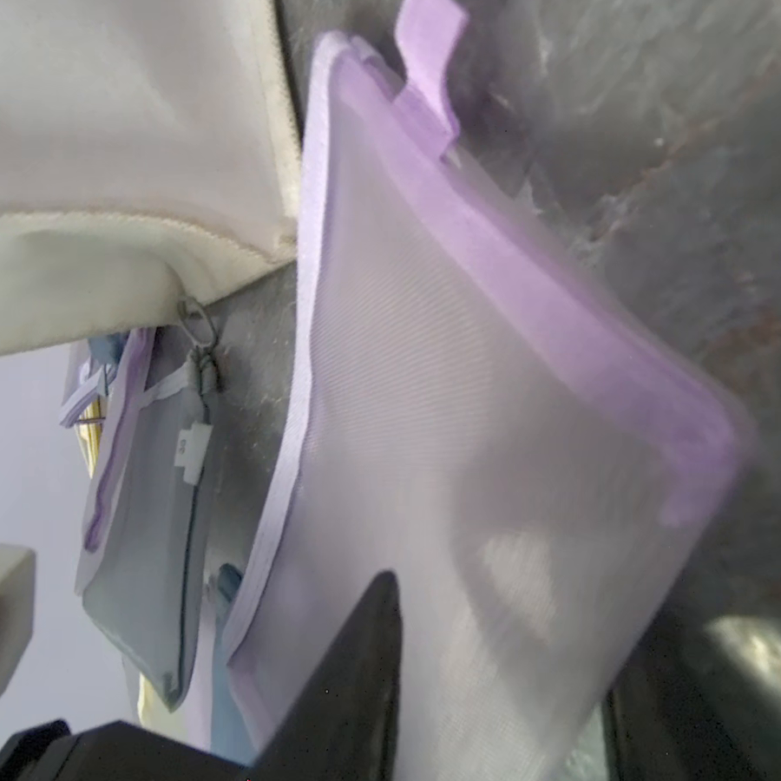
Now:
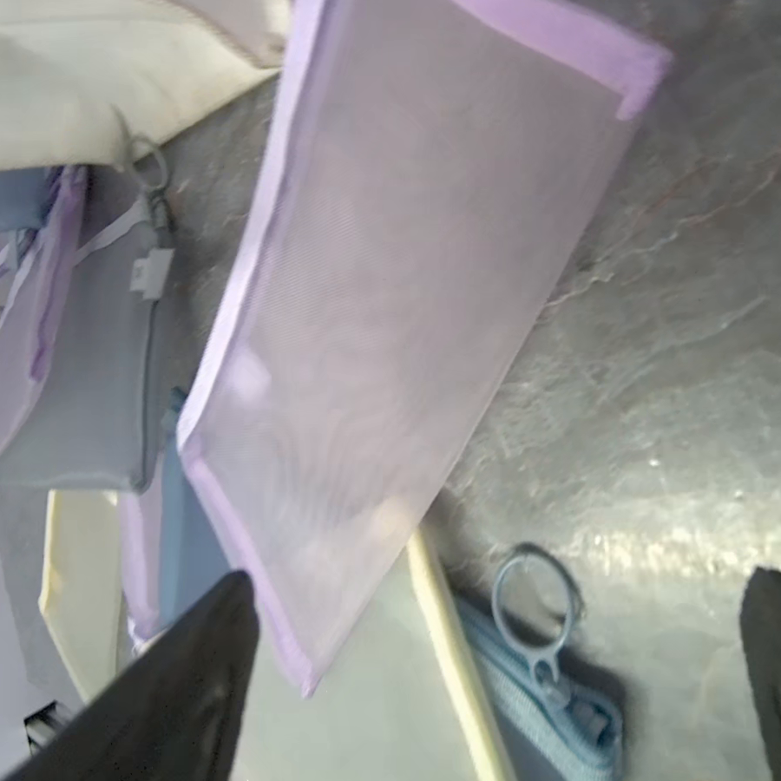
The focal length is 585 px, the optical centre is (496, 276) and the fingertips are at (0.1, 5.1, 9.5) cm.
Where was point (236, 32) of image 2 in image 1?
[245, 229]
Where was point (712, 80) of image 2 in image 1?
out of view
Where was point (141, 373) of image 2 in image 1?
[181, 564]
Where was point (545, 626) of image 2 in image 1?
out of view
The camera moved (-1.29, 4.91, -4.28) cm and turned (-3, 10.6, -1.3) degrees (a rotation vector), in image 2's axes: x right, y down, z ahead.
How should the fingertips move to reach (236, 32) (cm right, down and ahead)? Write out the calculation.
In image 1: (245, 229)
Lens distortion: small, but non-square pixels can throw off triangulation
Depth by eye ≈ 18.2 cm
Right of the camera ≈ -8.1 cm
Down from the camera ≈ -7.1 cm
From the fingertips = (right, down, depth) − fingertips = (-8.1, -7.1, 18.2) − (0.1, 5.1, 9.5) = (-8.2, -12.2, 8.7) cm
Between the fingers? no
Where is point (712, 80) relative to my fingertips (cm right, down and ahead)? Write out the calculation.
In image 1: out of view, so can't triangulate
Depth by eye ≈ 11.5 cm
Right of the camera ≈ 4.2 cm
Down from the camera ≈ -3.6 cm
From the fingertips = (right, down, depth) − fingertips = (4.2, -3.6, 11.5) − (0.1, 5.1, 9.5) = (4.1, -8.7, 2.0) cm
Between the fingers? no
